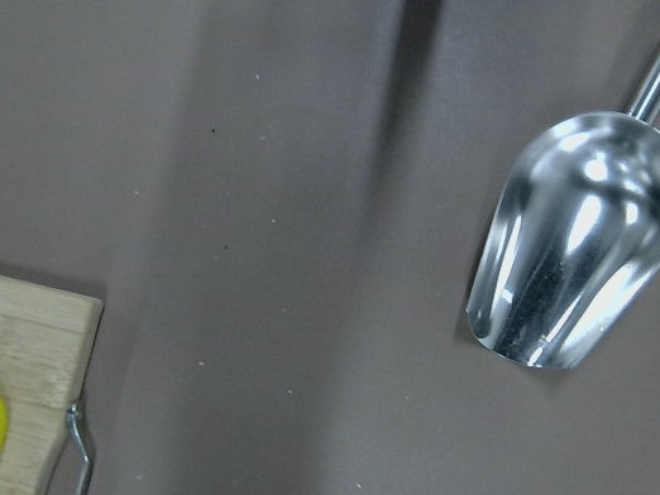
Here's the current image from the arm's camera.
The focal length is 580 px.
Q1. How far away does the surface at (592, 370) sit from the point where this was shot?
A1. 34.3 cm.

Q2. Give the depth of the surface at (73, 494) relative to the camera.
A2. 34.8 cm.

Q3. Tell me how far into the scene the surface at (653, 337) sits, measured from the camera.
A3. 34.3 cm.

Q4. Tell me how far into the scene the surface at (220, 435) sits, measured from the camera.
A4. 34.9 cm.

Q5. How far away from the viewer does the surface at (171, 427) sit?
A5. 35.1 cm.

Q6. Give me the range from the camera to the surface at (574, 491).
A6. 33.6 cm.

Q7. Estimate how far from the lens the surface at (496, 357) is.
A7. 34.6 cm.

